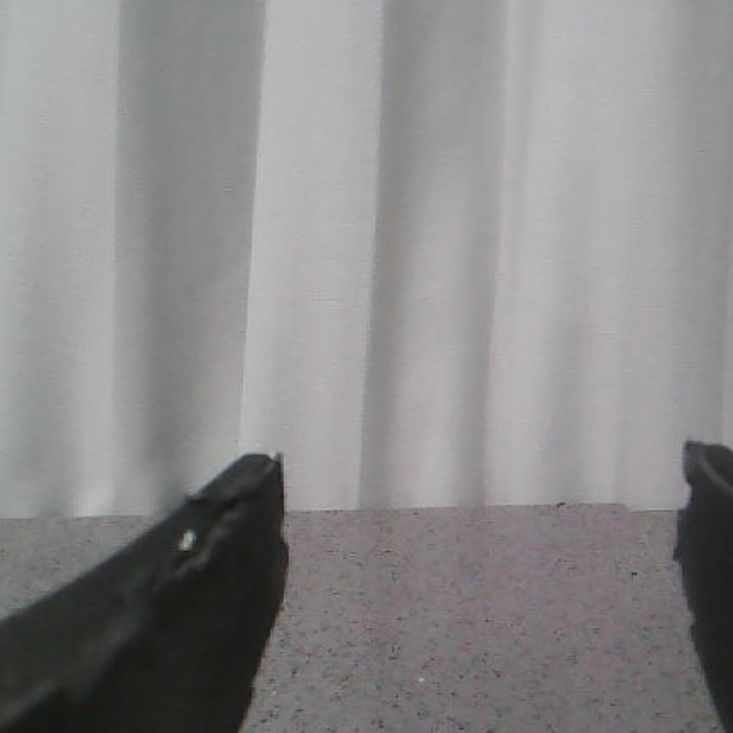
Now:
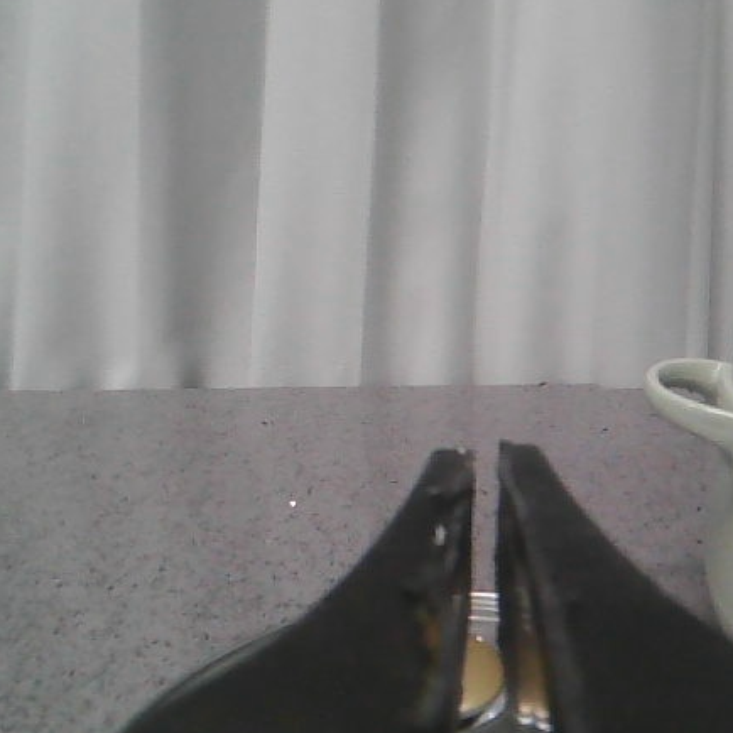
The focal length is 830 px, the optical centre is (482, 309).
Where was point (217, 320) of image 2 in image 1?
[201, 437]
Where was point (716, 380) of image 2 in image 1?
out of view
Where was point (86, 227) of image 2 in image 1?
[58, 340]
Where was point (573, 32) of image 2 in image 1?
[592, 126]
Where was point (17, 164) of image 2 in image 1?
out of view
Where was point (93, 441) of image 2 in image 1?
hidden
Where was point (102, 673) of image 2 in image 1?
out of view
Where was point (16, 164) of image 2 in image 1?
out of view
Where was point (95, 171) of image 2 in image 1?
[67, 281]
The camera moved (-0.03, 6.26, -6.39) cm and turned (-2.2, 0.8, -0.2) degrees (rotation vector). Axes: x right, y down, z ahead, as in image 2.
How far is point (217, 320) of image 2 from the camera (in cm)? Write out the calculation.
Same point in image 1: (201, 437)
Lens distortion: small
With the camera's turn undone = (201, 437) rotated by (2.2, -0.8, 0.2) degrees = (189, 404)
Shift in y = 404 − 320 = 84 px
Pixels from centre = 404 − 309 = 95 px
Depth = (focal length × move down − pixels from centre × move ahead) ÷ shift = (830 × 6.26 − 95 × (-6.39)) ÷ 84 = (5195.8 − (-607.05)) ÷ 84 = 5802.85 ÷ 84 = 69.1 cm
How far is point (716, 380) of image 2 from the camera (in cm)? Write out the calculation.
Same point in image 1: out of view, so can't triangulate
Estimated depth ≈ 35.7 cm
